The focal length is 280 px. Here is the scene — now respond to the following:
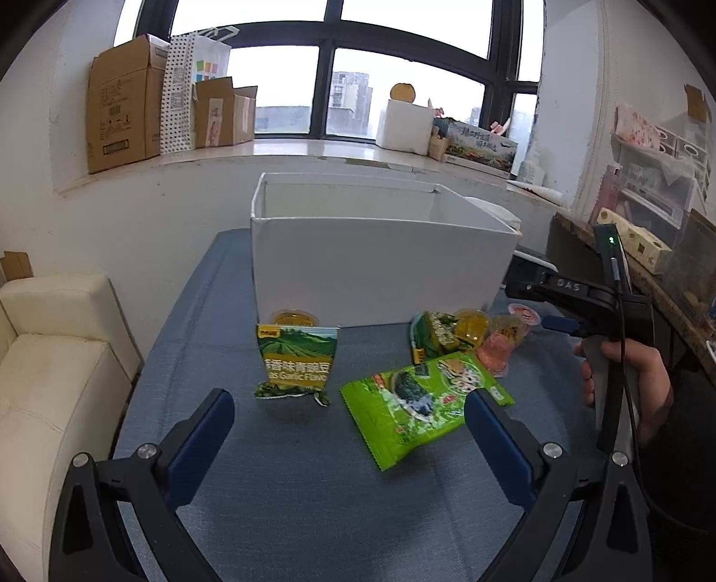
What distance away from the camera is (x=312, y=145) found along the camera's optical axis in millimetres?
700

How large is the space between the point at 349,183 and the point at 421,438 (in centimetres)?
35.4

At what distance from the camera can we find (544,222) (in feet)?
2.150

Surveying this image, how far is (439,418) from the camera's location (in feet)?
0.634

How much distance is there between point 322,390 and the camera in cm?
21.6

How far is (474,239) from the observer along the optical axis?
26.6 cm

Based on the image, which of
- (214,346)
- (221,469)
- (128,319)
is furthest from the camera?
(128,319)

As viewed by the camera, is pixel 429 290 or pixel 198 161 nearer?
pixel 429 290

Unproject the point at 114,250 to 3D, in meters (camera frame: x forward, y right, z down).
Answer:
(0.488, -0.594, -0.112)

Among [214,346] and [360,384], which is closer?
[360,384]

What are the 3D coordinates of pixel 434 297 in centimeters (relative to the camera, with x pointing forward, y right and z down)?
(29.8, 8.4, 0.6)

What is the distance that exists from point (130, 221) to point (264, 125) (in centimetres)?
66.1

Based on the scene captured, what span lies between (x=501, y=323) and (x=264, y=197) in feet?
1.160

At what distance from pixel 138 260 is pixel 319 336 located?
59.2 cm

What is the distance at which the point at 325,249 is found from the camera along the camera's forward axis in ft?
0.761

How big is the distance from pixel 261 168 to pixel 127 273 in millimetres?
439

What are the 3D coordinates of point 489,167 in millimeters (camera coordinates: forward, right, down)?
(852, 466, -444)

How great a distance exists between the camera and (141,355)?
0.681 metres

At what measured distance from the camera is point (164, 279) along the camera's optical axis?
1.847ft

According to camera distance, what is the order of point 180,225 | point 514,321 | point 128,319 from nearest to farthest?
point 514,321, point 180,225, point 128,319

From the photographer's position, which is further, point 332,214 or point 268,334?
point 332,214

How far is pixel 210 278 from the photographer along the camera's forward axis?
33.3cm

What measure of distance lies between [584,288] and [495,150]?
85.4 cm
